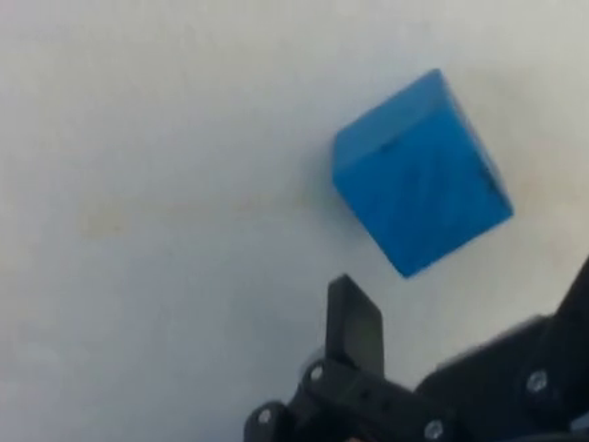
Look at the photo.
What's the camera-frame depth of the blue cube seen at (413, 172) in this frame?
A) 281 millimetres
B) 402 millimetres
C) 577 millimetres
A
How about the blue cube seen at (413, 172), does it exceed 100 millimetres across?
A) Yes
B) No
B
